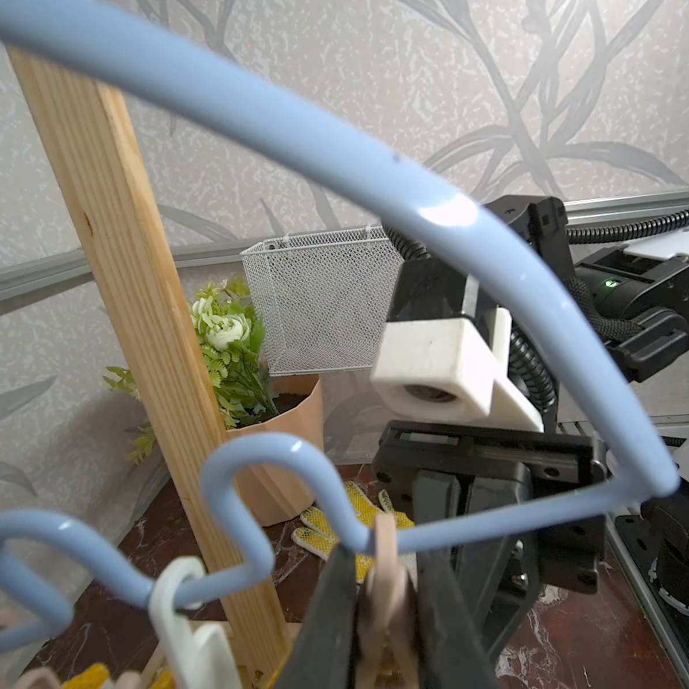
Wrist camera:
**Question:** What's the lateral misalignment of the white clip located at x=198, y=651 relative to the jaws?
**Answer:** left by 0.042 m

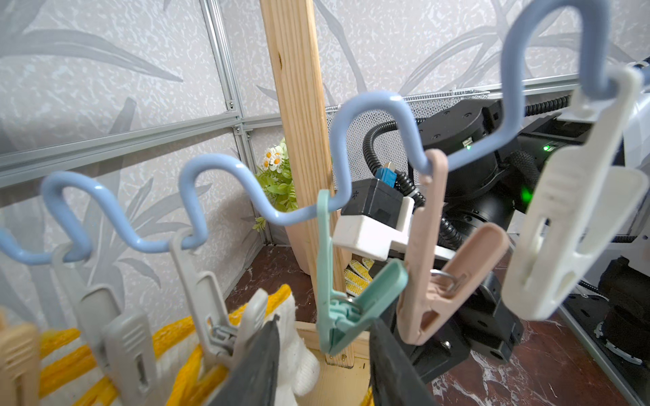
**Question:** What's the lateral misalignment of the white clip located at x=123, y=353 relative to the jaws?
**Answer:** left by 0.081 m

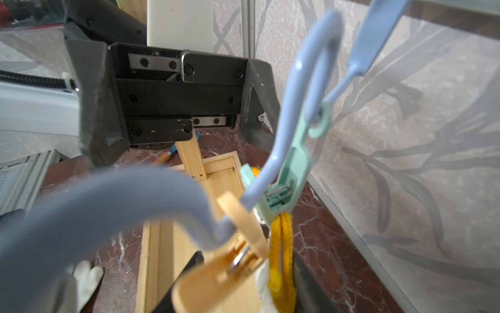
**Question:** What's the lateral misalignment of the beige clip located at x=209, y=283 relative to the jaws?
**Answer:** left by 0.013 m

